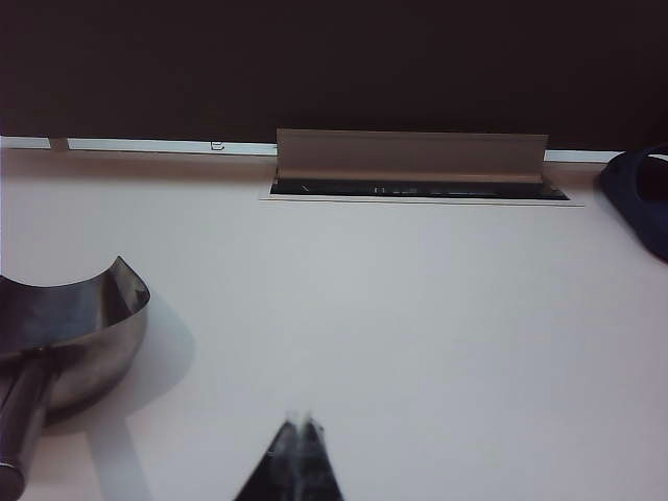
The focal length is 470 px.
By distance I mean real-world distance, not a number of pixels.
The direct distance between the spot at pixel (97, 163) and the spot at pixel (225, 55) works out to 23.3 centimeters.
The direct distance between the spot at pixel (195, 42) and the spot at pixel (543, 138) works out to 48.1 centimeters.
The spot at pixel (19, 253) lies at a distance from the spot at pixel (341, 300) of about 30.7 centimeters.
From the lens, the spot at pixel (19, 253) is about 44.7 centimeters away.
